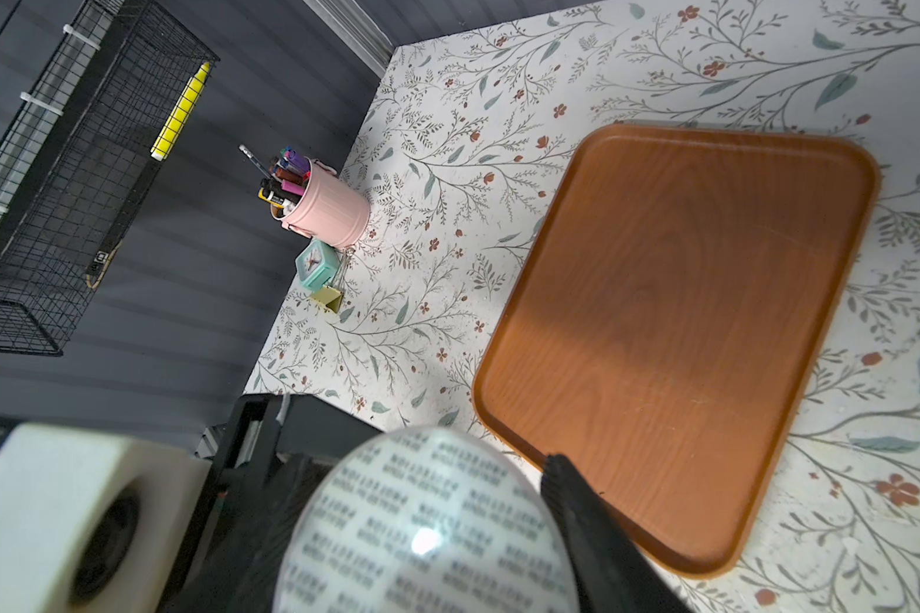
Suppose you drive the end effector forward by 20 inches. Would you still come up short of the orange tray at column 648, row 360?
nope
How much lateral travel brings the tool tip in line with the orange tray at column 648, row 360? Round it. Use a full sentence.
To be in line with the orange tray at column 648, row 360, the fingertips should slide 7 inches right.
